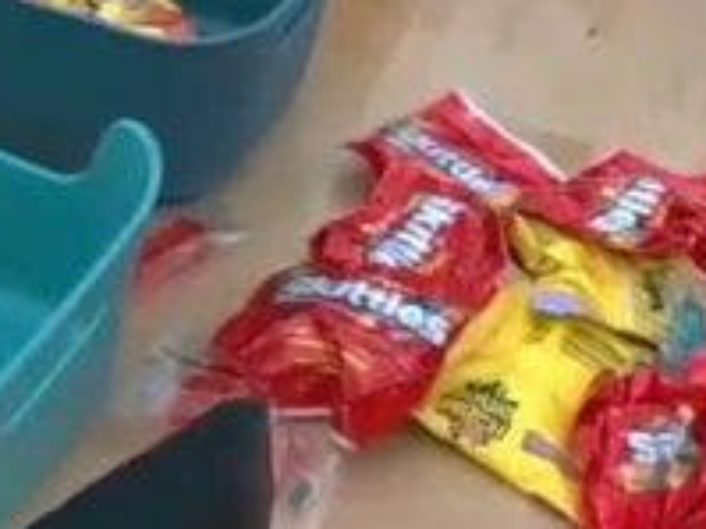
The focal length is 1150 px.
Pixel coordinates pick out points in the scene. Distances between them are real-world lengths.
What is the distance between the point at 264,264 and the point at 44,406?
0.127 metres

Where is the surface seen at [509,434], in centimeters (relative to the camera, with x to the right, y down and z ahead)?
(4.8, 5.1, 34.7)

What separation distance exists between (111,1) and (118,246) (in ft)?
0.690

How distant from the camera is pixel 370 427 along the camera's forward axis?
1.105 ft

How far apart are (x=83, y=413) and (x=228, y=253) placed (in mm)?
96

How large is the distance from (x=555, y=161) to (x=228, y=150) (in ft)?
0.465

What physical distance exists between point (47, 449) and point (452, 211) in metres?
0.163

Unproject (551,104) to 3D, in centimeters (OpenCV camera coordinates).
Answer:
(8.8, -7.0, 50.1)

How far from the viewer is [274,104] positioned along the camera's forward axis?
0.420 m

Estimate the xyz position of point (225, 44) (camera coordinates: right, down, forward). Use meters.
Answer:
(-0.039, -0.068, 0.358)

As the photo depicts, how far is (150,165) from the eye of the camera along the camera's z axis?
308 millimetres

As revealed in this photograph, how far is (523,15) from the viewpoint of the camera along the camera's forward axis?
552mm

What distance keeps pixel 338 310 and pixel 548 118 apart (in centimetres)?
18.1

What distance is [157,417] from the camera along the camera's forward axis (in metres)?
0.347

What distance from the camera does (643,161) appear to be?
0.459 m

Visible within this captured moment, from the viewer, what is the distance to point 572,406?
14.08 inches

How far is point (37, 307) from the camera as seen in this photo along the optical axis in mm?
362

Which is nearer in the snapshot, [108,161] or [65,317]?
[65,317]

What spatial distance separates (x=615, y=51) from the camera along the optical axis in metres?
0.540
